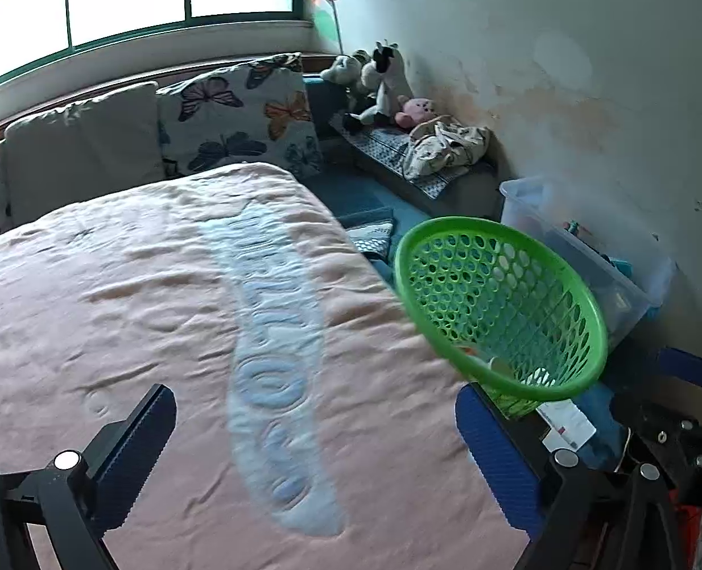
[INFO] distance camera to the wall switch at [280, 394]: not in this picture
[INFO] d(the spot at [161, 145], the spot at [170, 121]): 8.6 centimetres
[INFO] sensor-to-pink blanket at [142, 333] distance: 27.0 centimetres
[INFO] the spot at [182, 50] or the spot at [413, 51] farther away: the spot at [182, 50]
